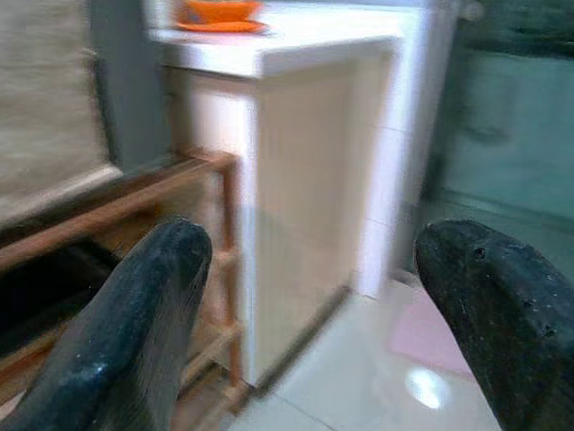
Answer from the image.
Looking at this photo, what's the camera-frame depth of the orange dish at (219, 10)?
That's 84.2 cm.

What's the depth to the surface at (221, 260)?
The camera is 72.2 cm from the surface at (221, 260).

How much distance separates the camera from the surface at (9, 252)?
Roughly 40.6 cm.

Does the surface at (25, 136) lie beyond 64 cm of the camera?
no

